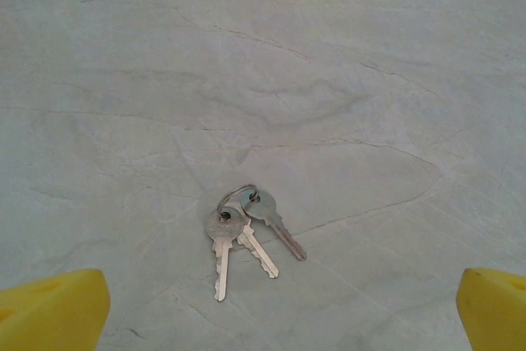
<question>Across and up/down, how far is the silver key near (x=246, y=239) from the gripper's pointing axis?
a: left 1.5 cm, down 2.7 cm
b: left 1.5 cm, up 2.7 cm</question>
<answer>a: left 1.5 cm, down 2.7 cm</answer>
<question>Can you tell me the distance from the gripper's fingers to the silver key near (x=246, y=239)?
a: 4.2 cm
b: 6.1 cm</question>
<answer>b: 6.1 cm</answer>
